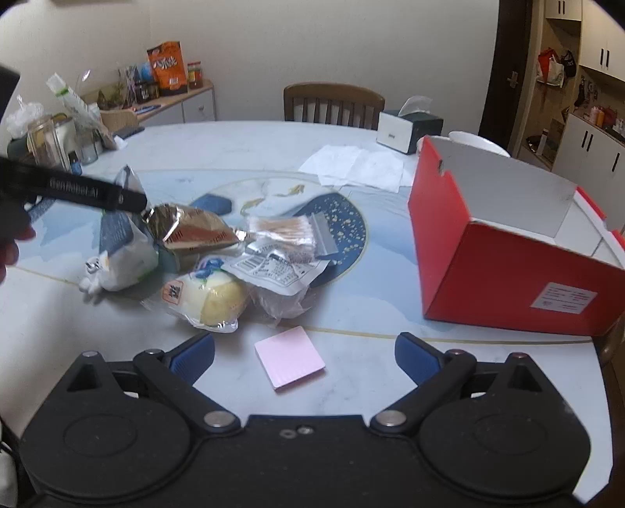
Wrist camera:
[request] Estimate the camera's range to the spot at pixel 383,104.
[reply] 40.2 inches
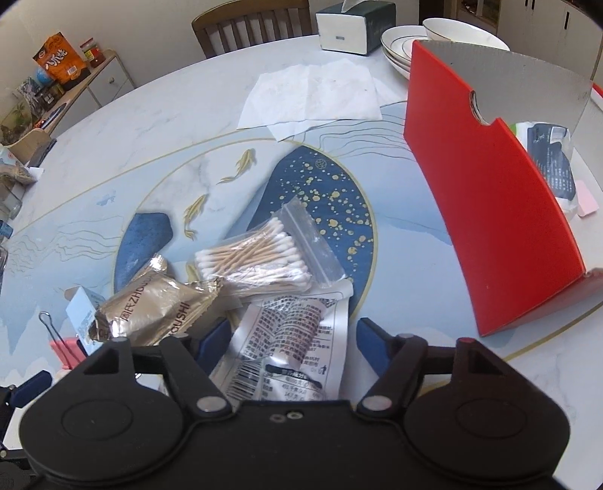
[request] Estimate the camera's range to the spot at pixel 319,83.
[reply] 12.4 inches
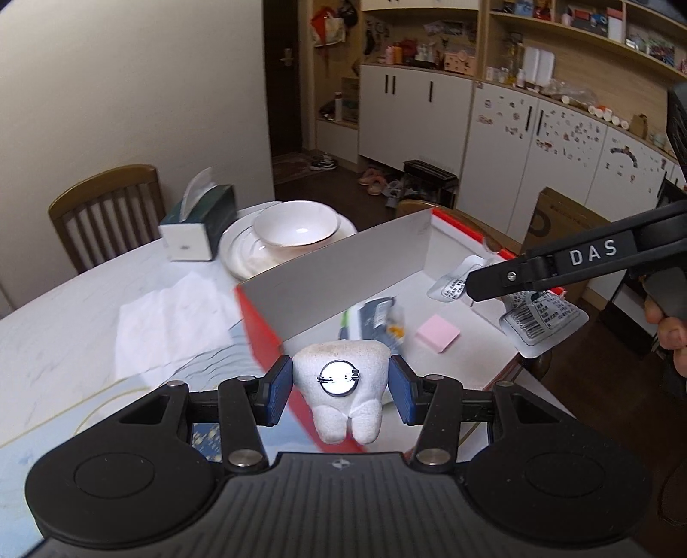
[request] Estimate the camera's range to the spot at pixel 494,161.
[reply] 64.6 inches
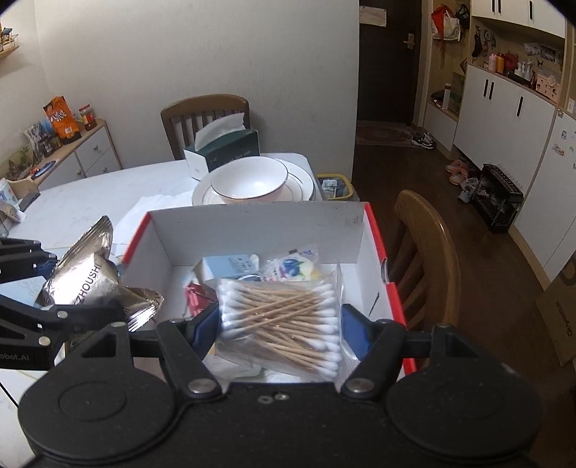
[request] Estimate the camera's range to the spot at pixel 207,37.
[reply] 34.0 inches
